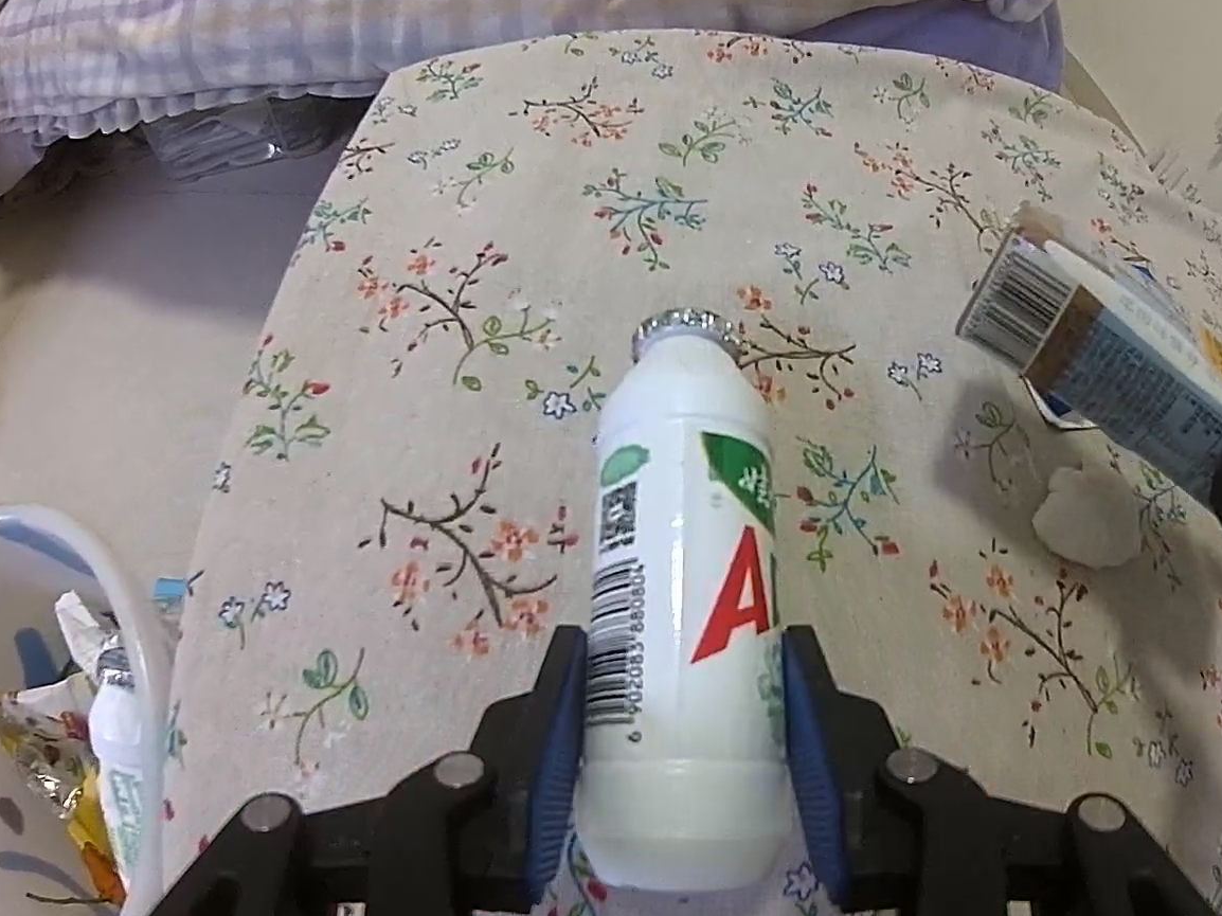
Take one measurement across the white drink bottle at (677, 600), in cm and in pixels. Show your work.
True span ≈ 3.1 cm
Opposite edges: (593, 595), (776, 606)
Span in the image = √((776 − 593)² + (606 − 595)²) = 183 px
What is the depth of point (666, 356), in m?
0.132
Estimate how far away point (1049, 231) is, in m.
0.131
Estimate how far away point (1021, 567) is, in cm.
17.8
